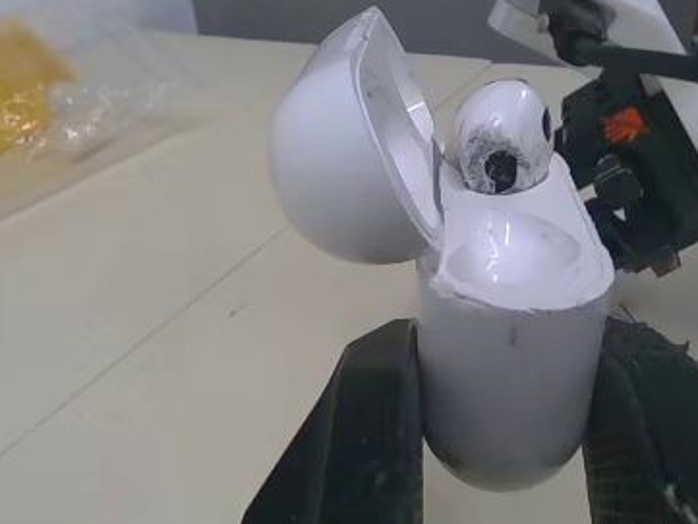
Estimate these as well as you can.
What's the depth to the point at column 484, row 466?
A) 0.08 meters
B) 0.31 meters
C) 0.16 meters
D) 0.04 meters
A
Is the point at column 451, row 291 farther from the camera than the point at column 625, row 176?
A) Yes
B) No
B
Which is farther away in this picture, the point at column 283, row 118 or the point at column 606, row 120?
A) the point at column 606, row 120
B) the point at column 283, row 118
A
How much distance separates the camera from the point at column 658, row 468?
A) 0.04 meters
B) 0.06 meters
B
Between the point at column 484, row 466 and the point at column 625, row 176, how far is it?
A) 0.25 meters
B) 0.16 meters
B
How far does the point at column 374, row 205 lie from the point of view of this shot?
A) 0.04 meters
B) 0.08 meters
B
